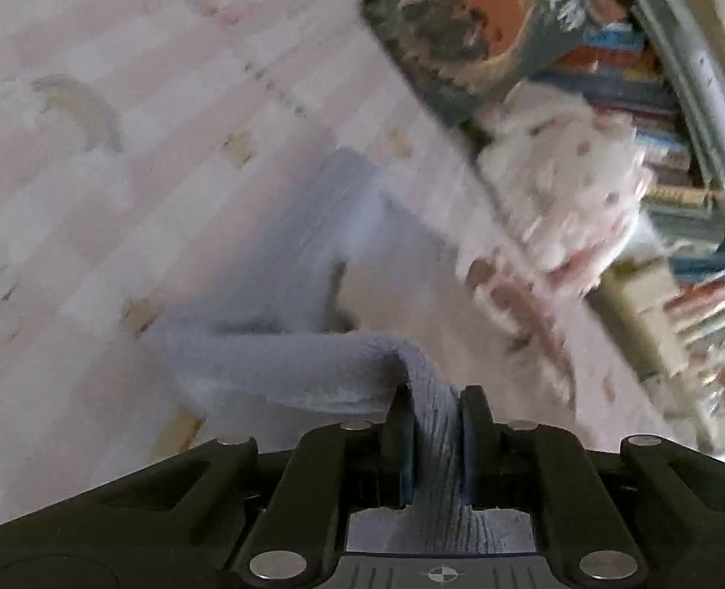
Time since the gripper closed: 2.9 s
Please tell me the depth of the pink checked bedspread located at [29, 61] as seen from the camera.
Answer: Its depth is about 24.8 centimetres.
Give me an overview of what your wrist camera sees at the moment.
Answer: My black gripper is holding a pale bluish-grey piece of fabric over a pink and white patterned cloth. A light-coloured plush toy lies beyond it, near a dark item with an orange patch. Along the right side there is a row of colourful items that look like books.
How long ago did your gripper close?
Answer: My gripper closed 2.9 s ago.
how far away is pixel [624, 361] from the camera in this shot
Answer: About 76.0 centimetres from the camera.
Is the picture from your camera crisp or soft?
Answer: It is rather soft, with the background looking blurry.
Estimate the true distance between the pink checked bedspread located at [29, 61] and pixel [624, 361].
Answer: 79.5 centimetres or so.
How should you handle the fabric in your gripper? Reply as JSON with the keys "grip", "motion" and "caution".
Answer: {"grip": "keep the jaws closed firmly enough that the cloth does not slip", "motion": "lift slowly and smoothly", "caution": "avoid dragging the patterned cloth underneath along with it"}
